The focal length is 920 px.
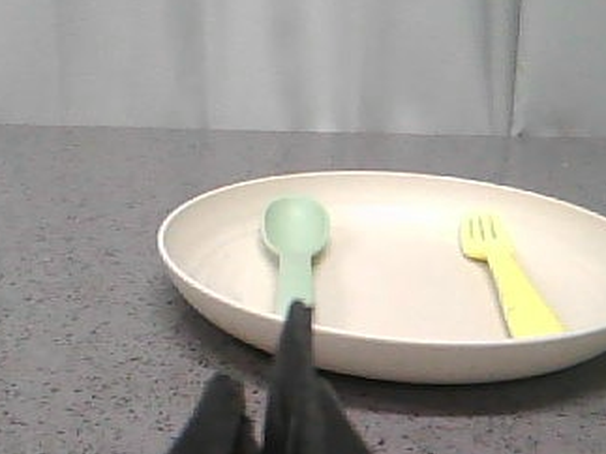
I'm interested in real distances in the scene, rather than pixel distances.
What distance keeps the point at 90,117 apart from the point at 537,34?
0.376 metres

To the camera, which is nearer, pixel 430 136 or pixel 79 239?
pixel 79 239

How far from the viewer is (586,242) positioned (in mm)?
466

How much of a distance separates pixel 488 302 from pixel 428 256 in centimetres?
6.1

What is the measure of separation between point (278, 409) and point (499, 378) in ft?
0.783

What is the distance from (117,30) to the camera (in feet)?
2.448

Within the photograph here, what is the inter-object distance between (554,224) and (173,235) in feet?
0.657

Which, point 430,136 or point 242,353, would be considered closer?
point 242,353

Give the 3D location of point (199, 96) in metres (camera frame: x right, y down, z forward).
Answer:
(-0.087, -0.109, 0.769)

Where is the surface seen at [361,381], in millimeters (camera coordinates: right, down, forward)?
(23, 61, 361)

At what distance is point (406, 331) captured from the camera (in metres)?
0.400

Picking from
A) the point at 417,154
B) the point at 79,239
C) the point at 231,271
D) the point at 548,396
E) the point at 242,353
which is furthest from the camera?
the point at 417,154

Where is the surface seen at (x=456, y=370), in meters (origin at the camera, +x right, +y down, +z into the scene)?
(0.055, 0.052, 0.333)

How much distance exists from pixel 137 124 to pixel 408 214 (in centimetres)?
33.0

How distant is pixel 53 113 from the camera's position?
0.764 meters

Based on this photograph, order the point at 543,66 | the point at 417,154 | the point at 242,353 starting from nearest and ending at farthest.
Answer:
1. the point at 242,353
2. the point at 417,154
3. the point at 543,66

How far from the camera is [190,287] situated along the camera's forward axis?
0.364 m

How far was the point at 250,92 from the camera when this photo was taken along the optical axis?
77.1 centimetres

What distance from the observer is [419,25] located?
0.763m

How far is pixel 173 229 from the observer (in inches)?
17.16

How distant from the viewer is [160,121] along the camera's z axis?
2.535 feet

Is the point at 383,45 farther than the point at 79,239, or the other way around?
the point at 383,45

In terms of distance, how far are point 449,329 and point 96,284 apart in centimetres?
16.9
